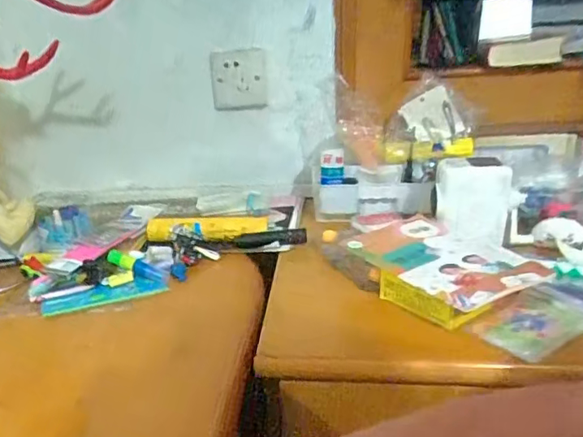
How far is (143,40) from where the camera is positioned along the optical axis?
3.375 ft

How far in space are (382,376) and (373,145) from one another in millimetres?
364

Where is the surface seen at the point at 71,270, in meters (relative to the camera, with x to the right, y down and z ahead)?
(-0.285, 0.068, 0.665)

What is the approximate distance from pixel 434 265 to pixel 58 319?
41.9 centimetres

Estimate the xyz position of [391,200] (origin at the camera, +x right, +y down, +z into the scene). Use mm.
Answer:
(142, -25, 785)

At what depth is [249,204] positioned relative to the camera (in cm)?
81.5

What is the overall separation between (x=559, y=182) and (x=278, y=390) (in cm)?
53.0

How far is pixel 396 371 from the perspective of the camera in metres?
0.505

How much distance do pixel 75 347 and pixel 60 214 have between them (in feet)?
0.796

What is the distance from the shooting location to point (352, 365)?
50.8 cm

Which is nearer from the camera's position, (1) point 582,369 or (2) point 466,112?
(1) point 582,369

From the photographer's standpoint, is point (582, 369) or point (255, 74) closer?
point (582, 369)

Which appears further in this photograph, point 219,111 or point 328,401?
point 219,111

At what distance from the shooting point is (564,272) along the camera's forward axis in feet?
2.015

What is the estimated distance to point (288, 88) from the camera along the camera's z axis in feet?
2.850

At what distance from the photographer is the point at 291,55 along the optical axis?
2.831ft

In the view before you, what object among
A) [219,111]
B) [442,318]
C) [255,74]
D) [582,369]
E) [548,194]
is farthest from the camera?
[219,111]

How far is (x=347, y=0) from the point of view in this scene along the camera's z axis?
790 mm

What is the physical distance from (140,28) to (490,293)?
814mm

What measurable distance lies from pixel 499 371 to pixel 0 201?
2.149ft

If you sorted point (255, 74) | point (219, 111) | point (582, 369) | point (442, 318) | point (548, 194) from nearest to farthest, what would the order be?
point (582, 369) → point (442, 318) → point (548, 194) → point (255, 74) → point (219, 111)

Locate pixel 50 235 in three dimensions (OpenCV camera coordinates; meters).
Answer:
(-0.345, 0.025, 0.734)

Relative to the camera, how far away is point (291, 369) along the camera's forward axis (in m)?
0.512
